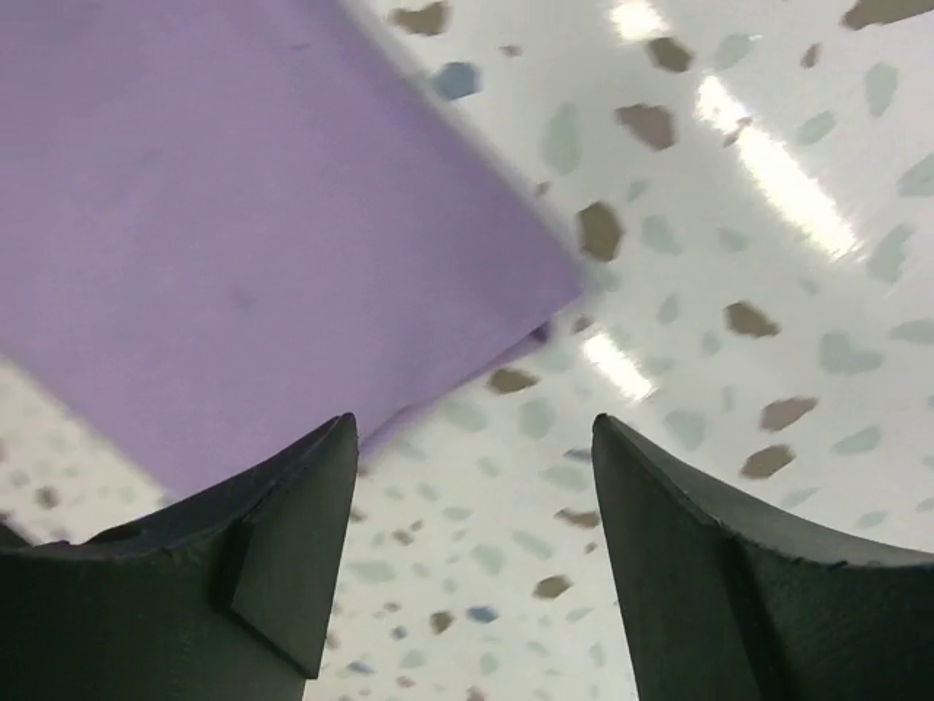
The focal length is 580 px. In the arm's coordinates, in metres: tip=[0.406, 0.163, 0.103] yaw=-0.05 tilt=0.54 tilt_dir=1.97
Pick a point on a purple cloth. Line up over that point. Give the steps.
Purple cloth: pixel (254, 247)
Going straight down, the gripper lands at: (529, 325)
Gap right in the picture ≈ -0.116 m
Gap up in the picture ≈ 0.025 m
Picture right, in the arm's axes = (cos(yaw), sin(yaw)) = (cos(-0.05), sin(-0.05)) = (0.999, -0.050)
Picture up, in the arm's axes = (-sin(yaw), cos(yaw)) = (0.050, 0.999)
Move = gap right × picture right + gap up × picture up = -0.116 × (0.999, -0.050) + 0.025 × (0.050, 0.999) = (-0.115, 0.031) m
Goal = tip + move = (0.406, 0.163) + (-0.115, 0.031) = (0.291, 0.194) m
Distance to move = √((-0.115)² + 0.031²) = 0.119 m
Lined up already (within 0.02 m)? 0.119 ≥ 0.02, so no
